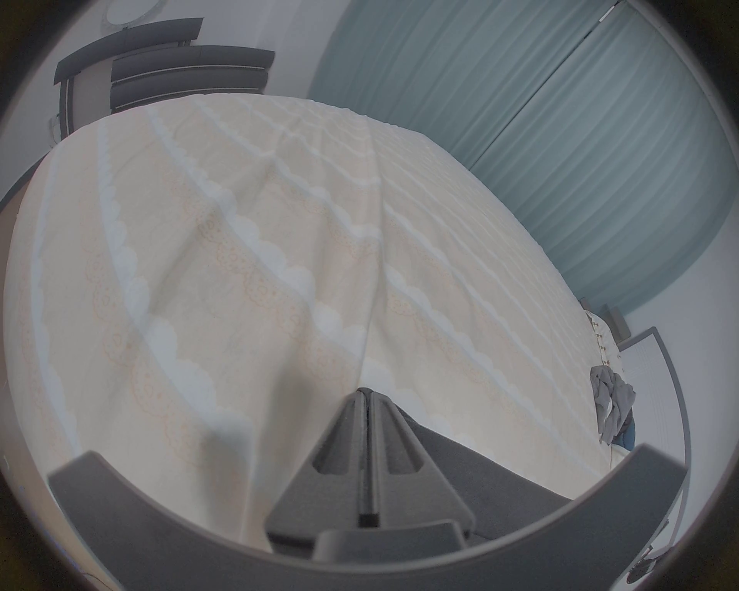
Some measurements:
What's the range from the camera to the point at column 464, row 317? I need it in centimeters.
17.8 centimeters

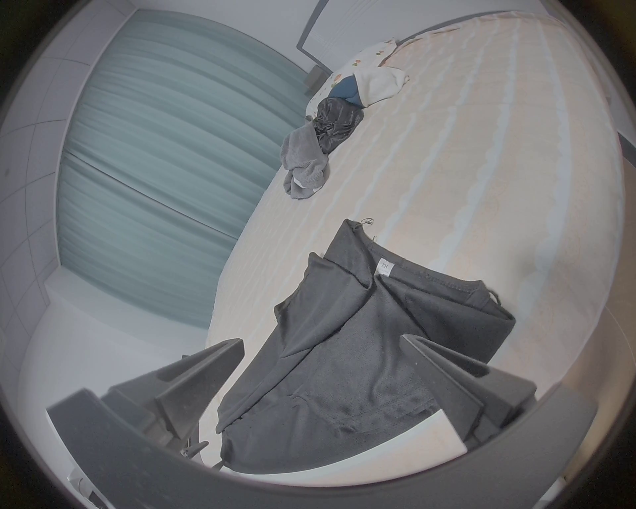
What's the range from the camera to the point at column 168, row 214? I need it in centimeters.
129.3 centimeters

